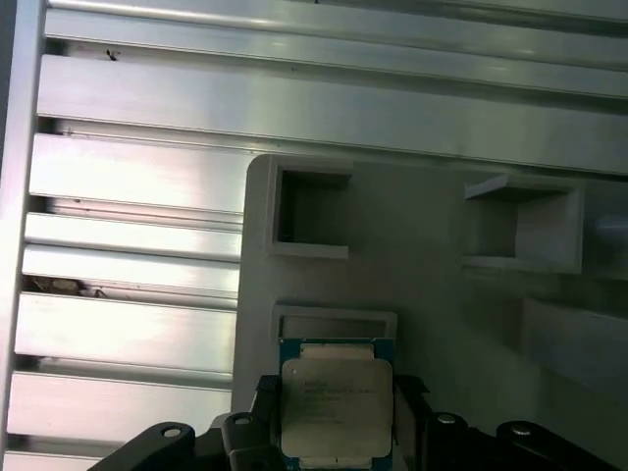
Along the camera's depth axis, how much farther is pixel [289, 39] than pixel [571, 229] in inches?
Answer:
1.6 inches
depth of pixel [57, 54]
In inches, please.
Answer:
7.7 inches
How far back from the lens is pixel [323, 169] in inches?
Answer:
6.0 inches
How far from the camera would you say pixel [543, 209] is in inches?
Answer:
6.7 inches
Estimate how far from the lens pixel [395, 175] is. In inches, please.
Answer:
7.5 inches
